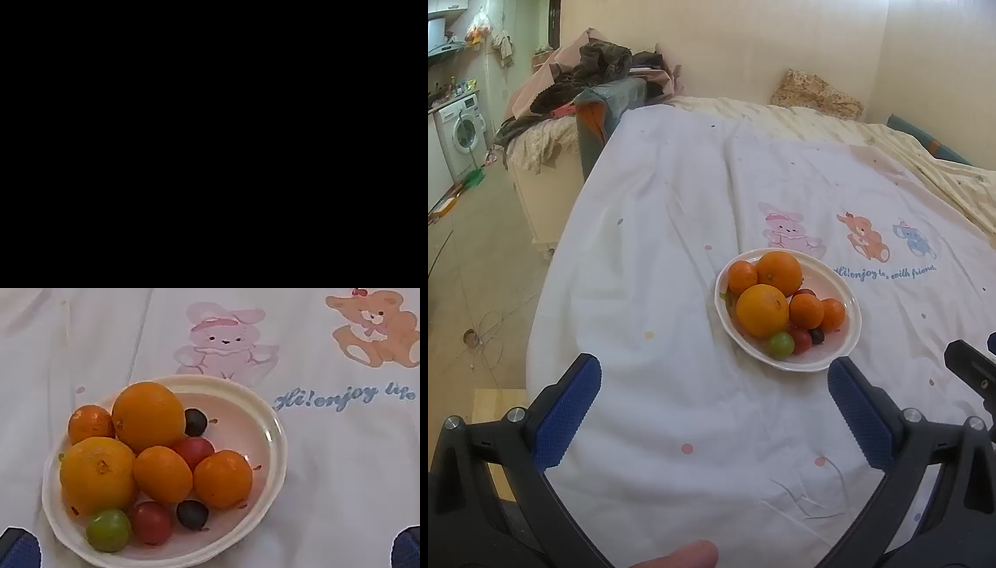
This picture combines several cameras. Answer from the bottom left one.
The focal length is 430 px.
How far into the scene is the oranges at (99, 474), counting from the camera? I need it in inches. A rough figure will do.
12
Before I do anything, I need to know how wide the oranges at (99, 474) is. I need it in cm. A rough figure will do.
6
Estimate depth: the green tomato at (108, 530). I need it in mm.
284
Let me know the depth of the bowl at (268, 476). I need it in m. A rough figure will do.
0.31
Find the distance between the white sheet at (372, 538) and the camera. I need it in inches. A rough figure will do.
11
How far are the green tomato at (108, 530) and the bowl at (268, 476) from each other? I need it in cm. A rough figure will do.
12
